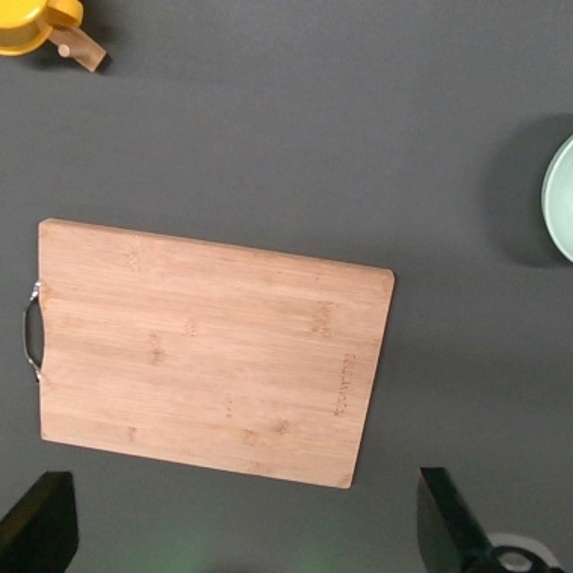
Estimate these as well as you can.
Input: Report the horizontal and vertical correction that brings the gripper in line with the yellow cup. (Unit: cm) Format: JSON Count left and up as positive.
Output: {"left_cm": 18.1, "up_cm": 23.2}
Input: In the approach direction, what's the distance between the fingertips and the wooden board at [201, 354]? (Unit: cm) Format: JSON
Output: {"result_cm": 40.1}
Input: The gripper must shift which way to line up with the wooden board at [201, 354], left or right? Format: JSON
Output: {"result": "left"}
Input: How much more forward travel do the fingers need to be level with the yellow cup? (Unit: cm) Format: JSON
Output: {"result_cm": 25.0}
